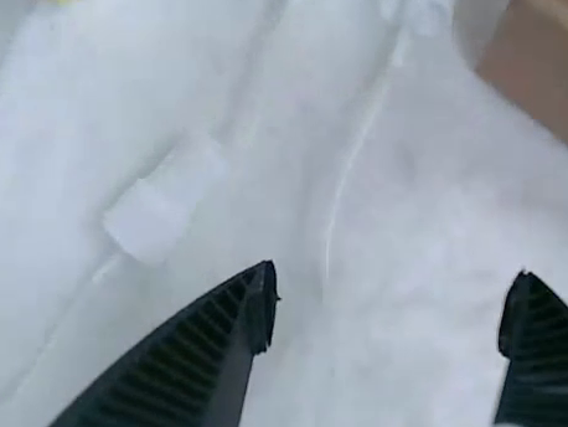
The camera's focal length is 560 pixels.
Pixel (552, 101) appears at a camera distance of 0.165 m.
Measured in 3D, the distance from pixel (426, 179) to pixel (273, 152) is 0.054 m.
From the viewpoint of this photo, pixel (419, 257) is 0.188 m away.
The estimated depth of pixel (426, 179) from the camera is 0.191 m.
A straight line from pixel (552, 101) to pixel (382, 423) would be 0.113 m long.
